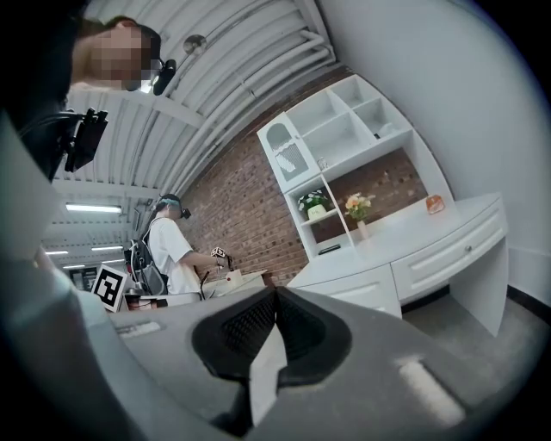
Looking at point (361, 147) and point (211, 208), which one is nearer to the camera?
point (361, 147)

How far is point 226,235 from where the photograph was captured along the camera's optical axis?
1.647m

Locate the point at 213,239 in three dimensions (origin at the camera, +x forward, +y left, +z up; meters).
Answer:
(1.779, 0.909, -0.273)

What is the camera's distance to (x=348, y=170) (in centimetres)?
89.2

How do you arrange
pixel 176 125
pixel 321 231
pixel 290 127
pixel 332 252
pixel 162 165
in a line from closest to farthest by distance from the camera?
pixel 332 252 < pixel 290 127 < pixel 321 231 < pixel 176 125 < pixel 162 165

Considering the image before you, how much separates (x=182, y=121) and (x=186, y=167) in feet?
2.275

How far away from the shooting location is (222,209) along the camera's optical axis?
1.688 m

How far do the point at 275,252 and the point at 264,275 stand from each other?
30.4 centimetres

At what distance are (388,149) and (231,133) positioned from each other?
1.847 metres

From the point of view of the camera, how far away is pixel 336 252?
0.739 meters

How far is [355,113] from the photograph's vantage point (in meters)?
0.659

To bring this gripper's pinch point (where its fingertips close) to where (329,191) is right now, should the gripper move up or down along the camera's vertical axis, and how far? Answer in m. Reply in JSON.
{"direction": "up", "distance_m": 0.230}

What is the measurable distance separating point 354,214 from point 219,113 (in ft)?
5.640

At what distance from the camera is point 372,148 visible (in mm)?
644

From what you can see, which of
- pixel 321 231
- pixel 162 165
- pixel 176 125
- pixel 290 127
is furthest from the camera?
pixel 162 165

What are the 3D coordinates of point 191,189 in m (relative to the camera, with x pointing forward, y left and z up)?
(2.152, 1.587, 0.587)

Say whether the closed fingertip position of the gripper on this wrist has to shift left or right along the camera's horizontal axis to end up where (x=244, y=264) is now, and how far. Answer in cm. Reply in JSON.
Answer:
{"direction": "left", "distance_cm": 37.0}

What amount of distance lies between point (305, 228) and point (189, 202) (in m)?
2.240

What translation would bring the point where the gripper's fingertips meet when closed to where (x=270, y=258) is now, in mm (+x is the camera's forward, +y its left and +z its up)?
(1220, 50, -350)

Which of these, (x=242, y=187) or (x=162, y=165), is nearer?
(x=242, y=187)

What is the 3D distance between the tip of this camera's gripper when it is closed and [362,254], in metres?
0.578

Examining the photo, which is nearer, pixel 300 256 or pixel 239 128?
pixel 300 256

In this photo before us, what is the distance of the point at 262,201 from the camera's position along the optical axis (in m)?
1.382

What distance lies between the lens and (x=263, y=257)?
4.500 feet

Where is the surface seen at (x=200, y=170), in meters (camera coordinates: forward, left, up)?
(1.982, 1.317, 0.871)

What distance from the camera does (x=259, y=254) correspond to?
1.392 meters

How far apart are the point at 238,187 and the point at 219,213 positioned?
0.471m
